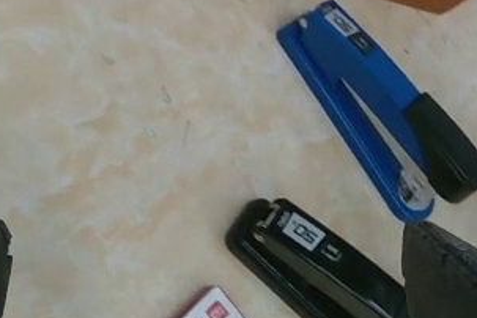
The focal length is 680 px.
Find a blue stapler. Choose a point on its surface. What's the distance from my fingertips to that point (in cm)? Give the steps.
Where the fingertips would meet: pixel (203, 239), depth ≈ 14.9 cm
Blue stapler: pixel (356, 81), depth ≈ 41.4 cm
Forward = object depth − fingertip depth = 41.4 − 14.9 = 26.5 cm
Right of the fingertips ≈ 9.3 cm
Down from the fingertips ≈ -6.2 cm
Distance = √(forward² + right² + down²) = √(26.5² + 9.3² + (-6.2)²) = 28.8 cm
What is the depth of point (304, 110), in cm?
42.8
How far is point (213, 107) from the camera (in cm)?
39.8
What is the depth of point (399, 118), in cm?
40.1
